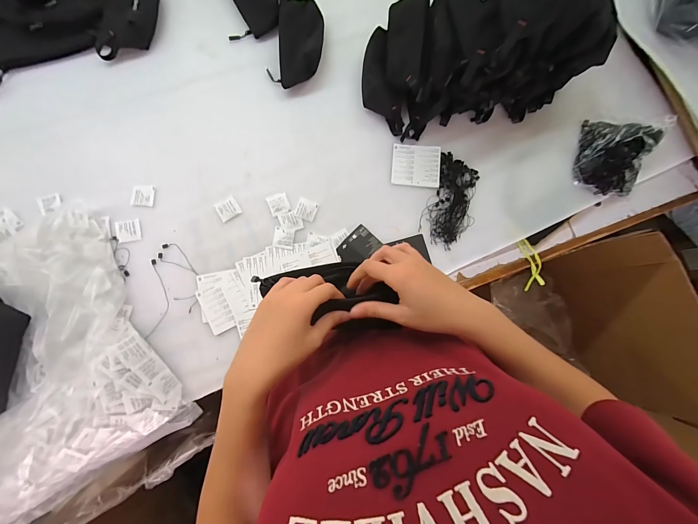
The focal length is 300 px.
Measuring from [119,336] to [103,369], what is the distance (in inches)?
2.31

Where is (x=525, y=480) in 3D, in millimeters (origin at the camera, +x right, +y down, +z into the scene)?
(102, 126, 172)

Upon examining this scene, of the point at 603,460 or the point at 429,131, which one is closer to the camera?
the point at 603,460

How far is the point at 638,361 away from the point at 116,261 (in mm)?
1448

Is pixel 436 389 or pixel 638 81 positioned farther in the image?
pixel 638 81

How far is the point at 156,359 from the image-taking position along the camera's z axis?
0.515 m

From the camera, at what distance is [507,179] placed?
0.618 metres

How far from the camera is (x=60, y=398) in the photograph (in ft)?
1.524

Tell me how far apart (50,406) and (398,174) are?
0.711m

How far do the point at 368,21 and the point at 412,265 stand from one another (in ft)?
2.048

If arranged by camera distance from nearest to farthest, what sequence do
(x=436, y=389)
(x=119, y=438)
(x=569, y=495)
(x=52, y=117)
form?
(x=569, y=495), (x=436, y=389), (x=119, y=438), (x=52, y=117)

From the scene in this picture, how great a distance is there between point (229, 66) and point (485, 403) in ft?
2.477

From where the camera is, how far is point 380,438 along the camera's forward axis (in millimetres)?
211

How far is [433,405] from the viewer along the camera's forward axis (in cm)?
22.1

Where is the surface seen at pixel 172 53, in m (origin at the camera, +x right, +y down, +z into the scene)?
(-0.380, -0.447, 0.637)

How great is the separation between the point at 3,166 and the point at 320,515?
815mm

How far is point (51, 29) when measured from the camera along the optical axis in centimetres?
61.6

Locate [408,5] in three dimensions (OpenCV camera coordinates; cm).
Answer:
(11.5, -50.0, 57.8)

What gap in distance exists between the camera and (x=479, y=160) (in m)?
0.620

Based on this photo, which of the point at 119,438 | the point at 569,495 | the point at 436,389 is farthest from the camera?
the point at 119,438

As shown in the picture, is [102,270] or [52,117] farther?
[52,117]

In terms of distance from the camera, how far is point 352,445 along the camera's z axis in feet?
0.698

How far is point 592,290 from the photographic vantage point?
102.5 cm
